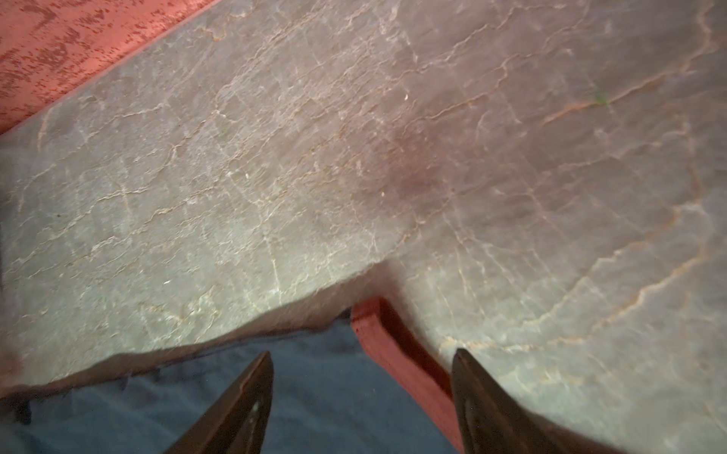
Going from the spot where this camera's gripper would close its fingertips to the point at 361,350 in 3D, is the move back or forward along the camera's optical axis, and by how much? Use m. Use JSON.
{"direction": "forward", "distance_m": 0.052}

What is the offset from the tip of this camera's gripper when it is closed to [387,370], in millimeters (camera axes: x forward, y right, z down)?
(48, 17, 28)

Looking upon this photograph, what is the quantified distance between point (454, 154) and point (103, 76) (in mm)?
355

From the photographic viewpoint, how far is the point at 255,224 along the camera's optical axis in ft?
0.648

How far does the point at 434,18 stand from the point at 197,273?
25.1 cm

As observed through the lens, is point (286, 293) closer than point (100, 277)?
Yes

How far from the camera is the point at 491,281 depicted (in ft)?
0.486

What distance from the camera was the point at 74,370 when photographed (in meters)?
0.245

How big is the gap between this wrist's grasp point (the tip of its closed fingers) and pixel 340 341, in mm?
56

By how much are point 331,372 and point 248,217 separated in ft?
0.398

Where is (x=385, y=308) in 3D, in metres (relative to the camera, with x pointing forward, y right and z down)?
(0.162, 0.017, 0.052)

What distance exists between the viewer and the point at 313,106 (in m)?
0.190

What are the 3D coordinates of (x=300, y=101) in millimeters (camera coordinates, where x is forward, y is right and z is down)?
(194, -44, -85)

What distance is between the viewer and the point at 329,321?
6.90 inches

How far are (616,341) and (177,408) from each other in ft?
0.941

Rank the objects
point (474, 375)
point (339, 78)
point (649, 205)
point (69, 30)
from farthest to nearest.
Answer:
point (69, 30) > point (339, 78) > point (649, 205) > point (474, 375)

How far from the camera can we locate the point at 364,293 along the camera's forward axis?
0.170 meters

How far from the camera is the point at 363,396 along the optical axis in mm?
161

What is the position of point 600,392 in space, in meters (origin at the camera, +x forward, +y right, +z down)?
(0.130, 0.124, 0.083)

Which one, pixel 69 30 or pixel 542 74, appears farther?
pixel 69 30

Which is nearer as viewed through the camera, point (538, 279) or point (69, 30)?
point (538, 279)

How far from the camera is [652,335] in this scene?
126 mm

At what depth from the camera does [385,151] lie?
0.564 ft

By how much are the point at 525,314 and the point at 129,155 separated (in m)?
0.346

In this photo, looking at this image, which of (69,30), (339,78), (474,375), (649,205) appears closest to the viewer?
(474,375)

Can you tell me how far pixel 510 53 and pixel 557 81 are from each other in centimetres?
3.1

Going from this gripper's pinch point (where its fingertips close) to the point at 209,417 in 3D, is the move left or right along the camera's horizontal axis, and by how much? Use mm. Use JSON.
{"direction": "left", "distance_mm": 37}
